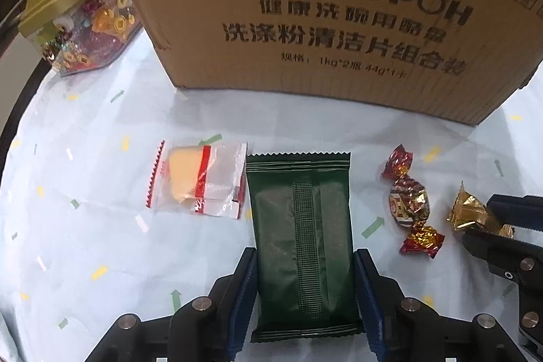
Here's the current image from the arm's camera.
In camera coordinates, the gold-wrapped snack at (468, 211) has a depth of 12.2 cm.
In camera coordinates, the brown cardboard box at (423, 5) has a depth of 8.5 cm.
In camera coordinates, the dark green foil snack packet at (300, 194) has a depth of 12.5 cm.
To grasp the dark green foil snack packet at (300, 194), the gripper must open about 4.4 cm.
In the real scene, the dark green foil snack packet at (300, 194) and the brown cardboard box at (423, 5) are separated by 10.6 cm, point to point.
